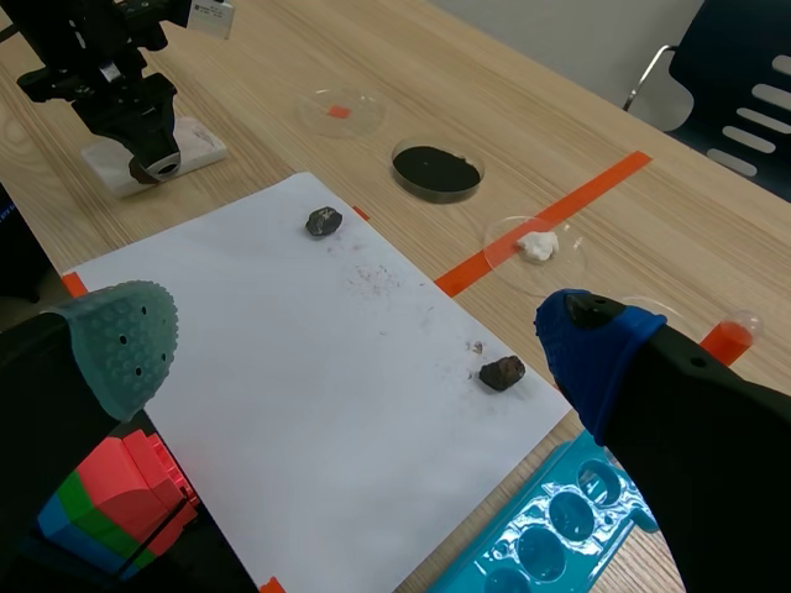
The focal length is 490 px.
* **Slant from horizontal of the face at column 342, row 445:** 1 degree
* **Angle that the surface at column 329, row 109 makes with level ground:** 0 degrees
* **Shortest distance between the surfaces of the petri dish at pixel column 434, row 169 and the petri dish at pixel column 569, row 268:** 0.037 m
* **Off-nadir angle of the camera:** 38 degrees
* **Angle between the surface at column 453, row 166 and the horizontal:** 4 degrees
